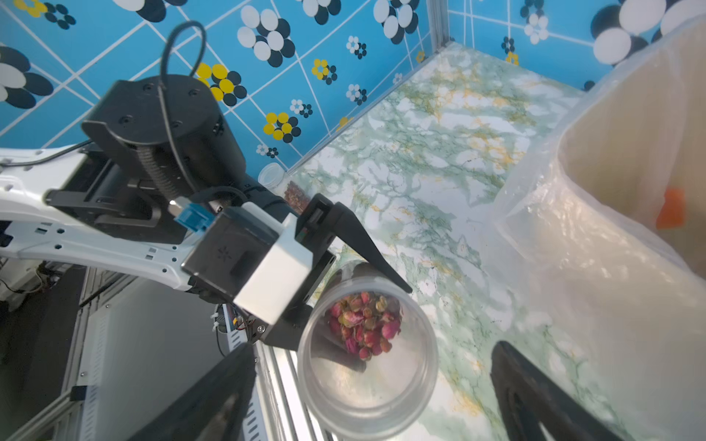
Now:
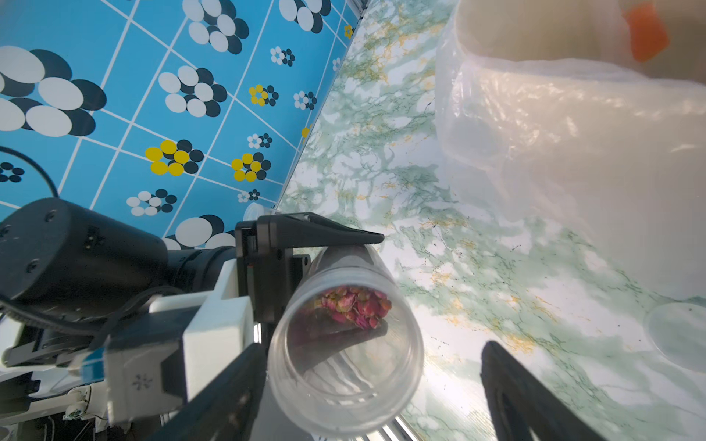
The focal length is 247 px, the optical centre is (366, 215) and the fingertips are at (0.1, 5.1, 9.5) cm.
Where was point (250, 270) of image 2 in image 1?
[302, 233]
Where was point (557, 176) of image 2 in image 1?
[590, 299]
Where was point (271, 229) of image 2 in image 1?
[342, 217]
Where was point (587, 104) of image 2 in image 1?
[645, 267]
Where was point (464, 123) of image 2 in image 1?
[531, 218]
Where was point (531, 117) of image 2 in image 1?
[595, 249]
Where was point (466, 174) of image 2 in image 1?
[505, 253]
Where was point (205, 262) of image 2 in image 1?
[268, 201]
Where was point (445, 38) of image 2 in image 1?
[547, 148]
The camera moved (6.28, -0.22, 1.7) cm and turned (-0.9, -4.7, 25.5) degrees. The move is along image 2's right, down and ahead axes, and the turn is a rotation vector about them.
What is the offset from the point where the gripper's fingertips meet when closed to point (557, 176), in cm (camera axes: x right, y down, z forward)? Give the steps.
Match in image 1: (590, 299)
Lens distortion: small
Corrected for the turn = (590, 299) rotated by (0.9, 4.7, -25.5) degrees = (644, 184)
Disparity in x = 644 - 557 = 87 px
Pixels from centre = 644 - 366 = 278 px
Depth = (focal length * move right - pixels from centre * move ahead) / disparity = (247 * 6.28 - 278 * 1.7) / 87 = (1551.16 - 472.6) / 87 = 1078.56 / 87 = 12.4 cm
Right of the camera ≈ 9.6 cm
Down from the camera ≈ -1.8 cm
Offset = (right, down, depth) - fingertips = (9.6, -1.8, 12.4) - (0.1, 5.1, 9.5) = (9.5, -6.9, 2.9) cm
Between the fingers? no
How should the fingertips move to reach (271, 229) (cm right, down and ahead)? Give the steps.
Match in image 1: (342, 217)
Lens distortion: small
Corrected for the turn = (342, 217) rotated by (0.9, 4.7, -25.5) degrees = (364, 219)
Disparity in x = 364 - 271 = 93 px
Pixels from centre = 364 - 366 = -2 px
Depth = (focal length * move right - pixels from centre * move ahead) / disparity = (247 * 6.28 - (-2) * 1.7) / 93 = (1551.16 - (-3.4)) / 93 = 1554.56 / 93 = 16.7 cm
Right of the camera = (x - centre x) * depth / focal length = (271 - 366) * 16.7 / 247 = -6.4 cm
Down from the camera = (y - centre y) * depth / focal length = (229 - 215) * 16.7 / 247 = 0.9 cm
Offset = (right, down, depth) - fingertips = (-6.4, 0.9, 16.7) - (0.1, 5.1, 9.5) = (-6.5, -4.2, 7.2) cm
Between the fingers? no
